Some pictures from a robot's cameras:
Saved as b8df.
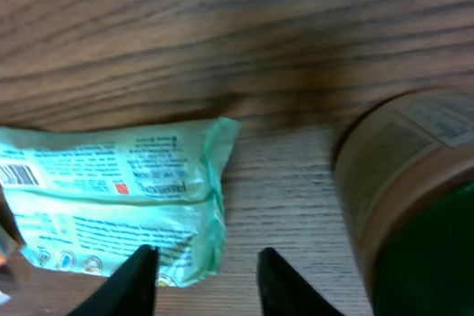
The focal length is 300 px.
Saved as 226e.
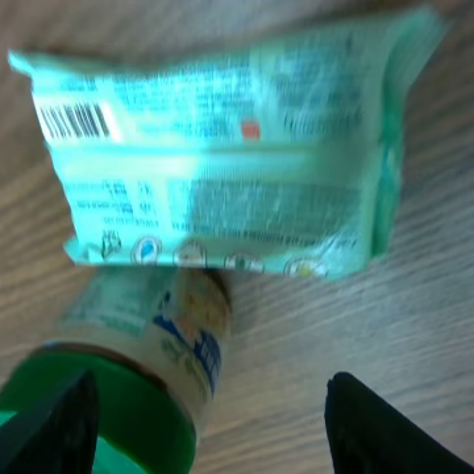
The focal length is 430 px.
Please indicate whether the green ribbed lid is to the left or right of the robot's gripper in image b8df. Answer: Right
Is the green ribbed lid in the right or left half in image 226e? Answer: Left
